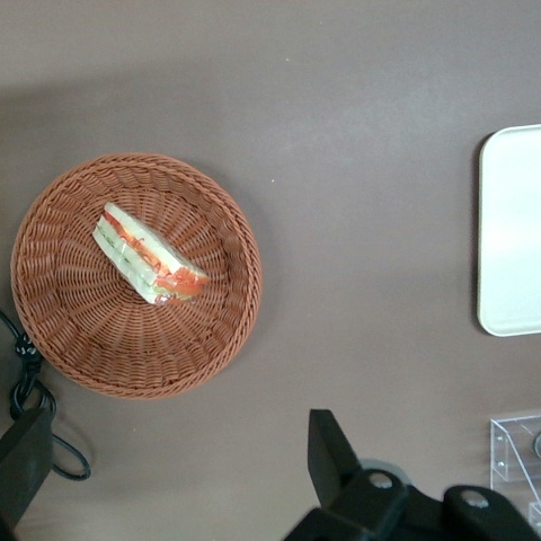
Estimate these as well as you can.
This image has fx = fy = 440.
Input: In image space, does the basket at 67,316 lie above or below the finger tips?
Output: above
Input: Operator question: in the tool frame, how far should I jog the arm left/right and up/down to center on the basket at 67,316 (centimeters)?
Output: left: 17.7 cm / down: 6.4 cm
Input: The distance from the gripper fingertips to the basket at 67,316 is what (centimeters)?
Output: 43.5 cm
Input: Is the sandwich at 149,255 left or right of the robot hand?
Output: left
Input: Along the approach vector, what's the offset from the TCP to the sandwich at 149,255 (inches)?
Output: 11.7 in
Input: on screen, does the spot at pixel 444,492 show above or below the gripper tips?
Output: below
